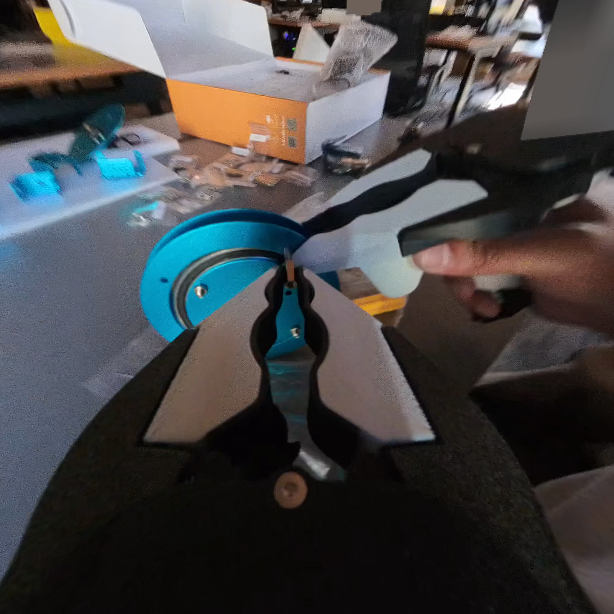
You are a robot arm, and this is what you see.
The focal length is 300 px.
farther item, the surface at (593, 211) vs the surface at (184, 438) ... the surface at (593, 211)
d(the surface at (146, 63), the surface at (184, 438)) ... 0.678 metres
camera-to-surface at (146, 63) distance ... 0.498 metres
